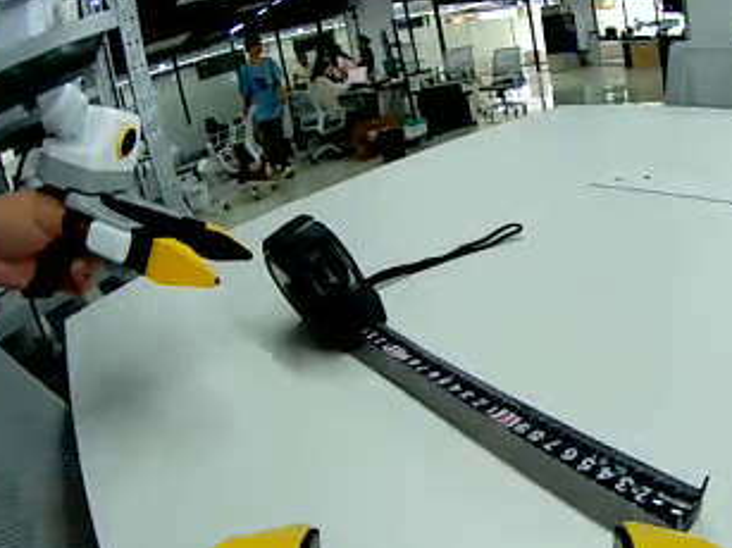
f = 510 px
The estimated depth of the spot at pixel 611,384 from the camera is 9.4 in.
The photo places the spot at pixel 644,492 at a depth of 6.2 in.
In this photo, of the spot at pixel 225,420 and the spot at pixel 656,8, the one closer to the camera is the spot at pixel 225,420.
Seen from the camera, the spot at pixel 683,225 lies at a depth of 15.2 in.
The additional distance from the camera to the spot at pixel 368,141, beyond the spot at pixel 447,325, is 175.9 in.
